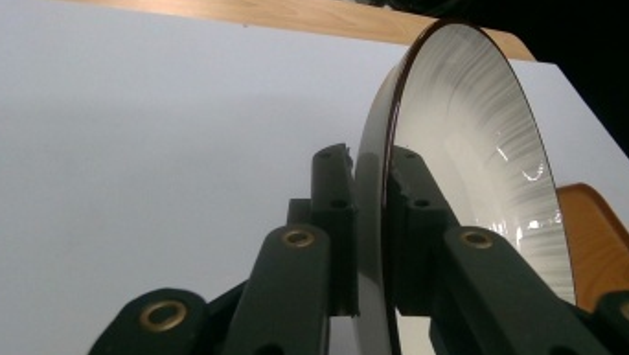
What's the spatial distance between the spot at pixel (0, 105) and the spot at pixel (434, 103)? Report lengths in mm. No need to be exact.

242 mm

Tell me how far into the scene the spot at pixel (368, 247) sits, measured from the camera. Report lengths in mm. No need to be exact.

94 mm

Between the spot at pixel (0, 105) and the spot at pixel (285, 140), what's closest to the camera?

The spot at pixel (0, 105)

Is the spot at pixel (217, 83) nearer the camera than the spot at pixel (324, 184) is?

No

